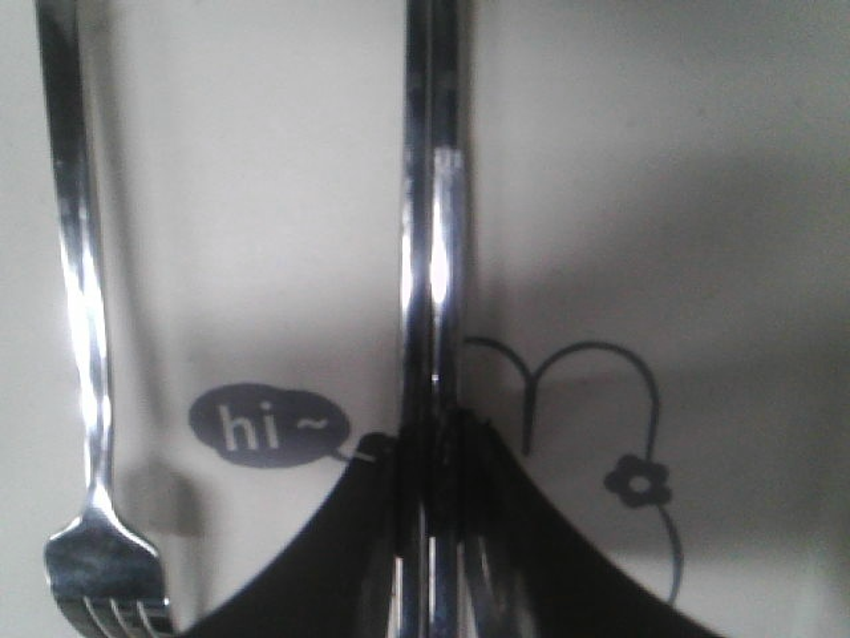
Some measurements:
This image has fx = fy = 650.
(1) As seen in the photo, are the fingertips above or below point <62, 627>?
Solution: above
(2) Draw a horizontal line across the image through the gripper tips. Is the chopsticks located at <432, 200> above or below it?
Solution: above
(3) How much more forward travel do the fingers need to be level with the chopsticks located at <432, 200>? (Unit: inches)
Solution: 0.5 inches
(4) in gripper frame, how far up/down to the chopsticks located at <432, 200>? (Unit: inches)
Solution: up: 1.9 inches
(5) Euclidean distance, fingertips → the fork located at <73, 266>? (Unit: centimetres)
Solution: 7.7 centimetres
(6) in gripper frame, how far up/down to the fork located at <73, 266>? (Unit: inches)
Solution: up: 1.4 inches
